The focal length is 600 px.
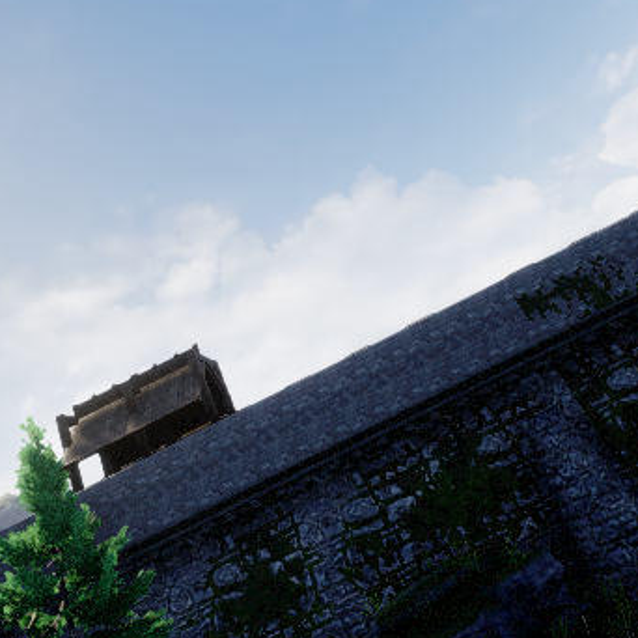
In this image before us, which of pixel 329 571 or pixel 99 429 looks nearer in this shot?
pixel 329 571

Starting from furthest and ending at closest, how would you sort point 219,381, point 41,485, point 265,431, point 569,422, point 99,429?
point 219,381 > point 99,429 > point 265,431 > point 569,422 > point 41,485

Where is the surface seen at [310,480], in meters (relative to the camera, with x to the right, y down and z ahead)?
(-0.35, 5.42, 21.90)

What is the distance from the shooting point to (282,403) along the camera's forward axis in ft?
74.0

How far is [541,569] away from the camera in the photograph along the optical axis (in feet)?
55.3

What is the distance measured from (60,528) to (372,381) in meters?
11.1

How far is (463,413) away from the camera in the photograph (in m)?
21.7

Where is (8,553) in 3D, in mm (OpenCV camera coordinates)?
(-7489, 5484, 15038)

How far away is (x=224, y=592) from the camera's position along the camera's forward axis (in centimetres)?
2190

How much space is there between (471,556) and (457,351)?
21.9ft

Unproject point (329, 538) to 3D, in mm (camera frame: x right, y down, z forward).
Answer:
(280, 7226, 21705)

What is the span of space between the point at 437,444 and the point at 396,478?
71.7 inches

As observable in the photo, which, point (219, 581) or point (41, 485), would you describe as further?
point (219, 581)

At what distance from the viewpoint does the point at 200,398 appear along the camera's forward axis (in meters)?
23.4

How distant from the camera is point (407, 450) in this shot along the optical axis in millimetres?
21901

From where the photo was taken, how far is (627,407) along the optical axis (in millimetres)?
20987

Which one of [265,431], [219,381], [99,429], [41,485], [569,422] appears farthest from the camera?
[219,381]

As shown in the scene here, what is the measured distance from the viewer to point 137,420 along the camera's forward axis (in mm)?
23892

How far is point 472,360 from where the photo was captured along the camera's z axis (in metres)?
21.7

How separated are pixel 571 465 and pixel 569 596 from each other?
3792 millimetres

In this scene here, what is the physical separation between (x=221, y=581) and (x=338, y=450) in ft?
19.5

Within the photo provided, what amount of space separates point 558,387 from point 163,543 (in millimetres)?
14801
